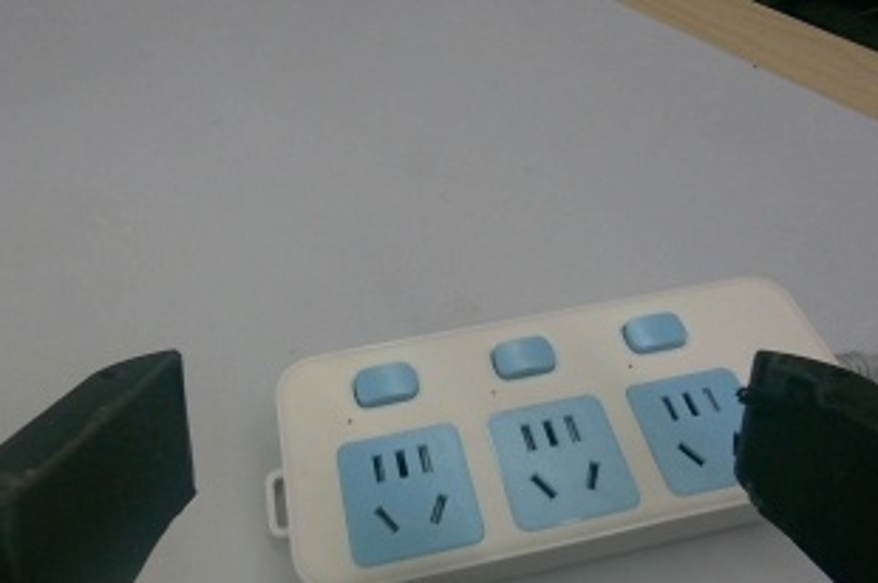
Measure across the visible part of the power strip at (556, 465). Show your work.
Real span ≈ 7.2 cm
Endpoints: (527, 318), (575, 559)
Span in the image = sqrt((575 - 527)^2 + (559 - 318)^2) = 246 px
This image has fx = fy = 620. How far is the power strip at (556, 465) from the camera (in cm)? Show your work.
Distance = focal length * real span / span in the image = 620 * 7.2 / 246 = 18.1 cm
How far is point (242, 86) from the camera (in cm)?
31.7
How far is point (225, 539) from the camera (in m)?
0.186
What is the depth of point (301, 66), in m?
0.325
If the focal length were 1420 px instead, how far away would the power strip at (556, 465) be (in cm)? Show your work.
Distance = focal length * real span / span in the image = 1420 * 7.2 / 246 = 41.6 cm
